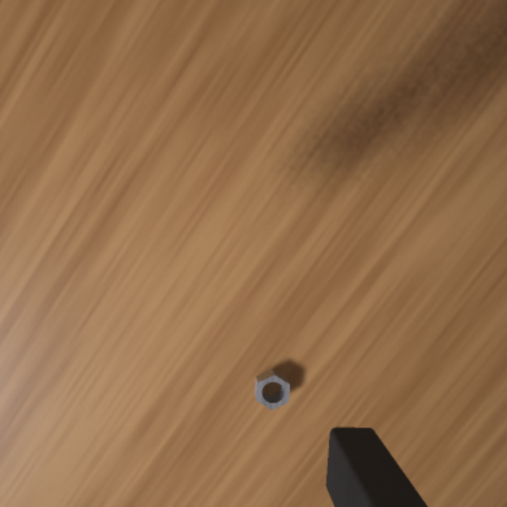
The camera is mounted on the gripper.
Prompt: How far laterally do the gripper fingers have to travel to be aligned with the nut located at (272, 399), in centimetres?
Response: Best guess: 4.2 centimetres right.

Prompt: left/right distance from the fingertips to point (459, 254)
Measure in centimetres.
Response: About 11.4 centimetres right.

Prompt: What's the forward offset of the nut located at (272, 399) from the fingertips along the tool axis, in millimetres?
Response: Roughly 84 millimetres ahead of the tips.

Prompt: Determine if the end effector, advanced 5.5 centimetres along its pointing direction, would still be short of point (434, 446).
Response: yes

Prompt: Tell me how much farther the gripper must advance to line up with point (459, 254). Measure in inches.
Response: 3.4 inches forward.

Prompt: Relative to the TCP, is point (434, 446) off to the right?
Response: yes

